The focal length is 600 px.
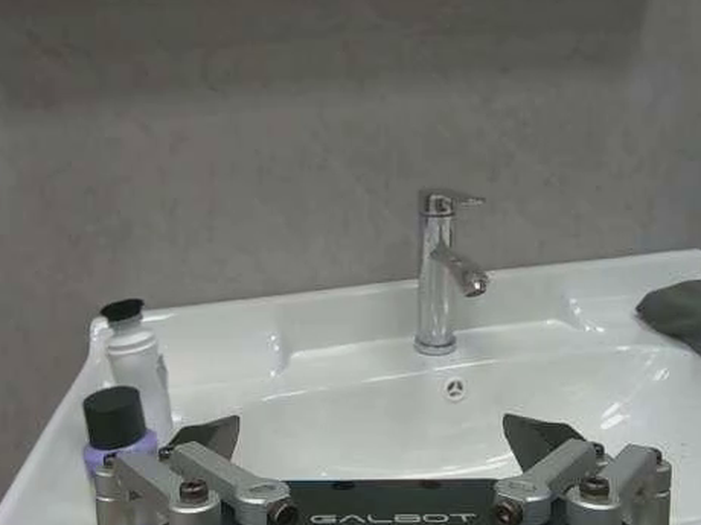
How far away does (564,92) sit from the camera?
74.1 cm

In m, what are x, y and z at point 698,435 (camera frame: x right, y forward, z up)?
(0.354, 0.599, -0.177)

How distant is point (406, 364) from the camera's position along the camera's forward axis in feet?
2.211

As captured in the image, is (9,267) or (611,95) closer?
(9,267)

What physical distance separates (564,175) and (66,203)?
1.952ft

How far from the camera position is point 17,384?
0.686 metres

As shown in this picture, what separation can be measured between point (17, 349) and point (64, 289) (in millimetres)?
91

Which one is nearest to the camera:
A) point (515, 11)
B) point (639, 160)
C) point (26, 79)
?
point (26, 79)

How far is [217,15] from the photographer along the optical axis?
0.643 meters

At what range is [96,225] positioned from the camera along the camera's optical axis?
0.666 m

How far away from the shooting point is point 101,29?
62.4cm

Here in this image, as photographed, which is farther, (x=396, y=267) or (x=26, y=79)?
(x=396, y=267)

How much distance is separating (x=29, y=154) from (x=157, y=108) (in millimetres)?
144

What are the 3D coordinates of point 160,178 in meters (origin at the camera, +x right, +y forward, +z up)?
(-0.211, 0.668, 0.093)

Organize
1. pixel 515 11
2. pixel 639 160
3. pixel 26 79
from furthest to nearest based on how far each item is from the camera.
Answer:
pixel 639 160 > pixel 515 11 > pixel 26 79

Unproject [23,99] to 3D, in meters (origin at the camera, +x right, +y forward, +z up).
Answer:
(-0.340, 0.624, 0.169)

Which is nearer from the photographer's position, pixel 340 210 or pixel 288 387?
pixel 288 387

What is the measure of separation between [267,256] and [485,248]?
0.904 feet

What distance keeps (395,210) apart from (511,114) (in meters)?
0.181

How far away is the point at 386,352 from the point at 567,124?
36.1 centimetres

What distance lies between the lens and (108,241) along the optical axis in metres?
0.671

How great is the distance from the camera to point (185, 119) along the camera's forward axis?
65.9 centimetres

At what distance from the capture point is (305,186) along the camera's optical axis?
70.2 cm
